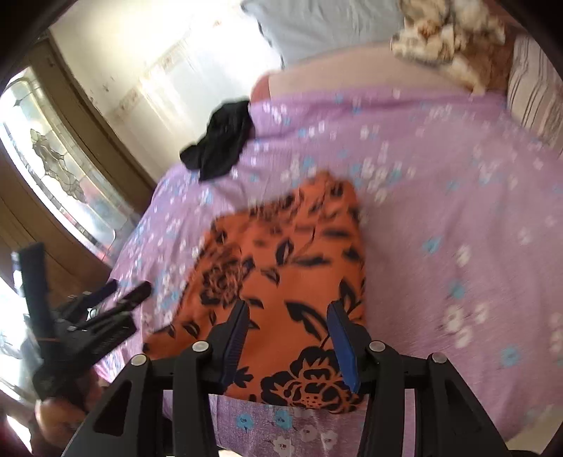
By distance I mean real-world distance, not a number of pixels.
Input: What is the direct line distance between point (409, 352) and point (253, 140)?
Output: 68.6 centimetres
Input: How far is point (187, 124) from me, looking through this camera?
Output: 91.5 centimetres
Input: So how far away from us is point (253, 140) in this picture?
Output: 63.7 centimetres
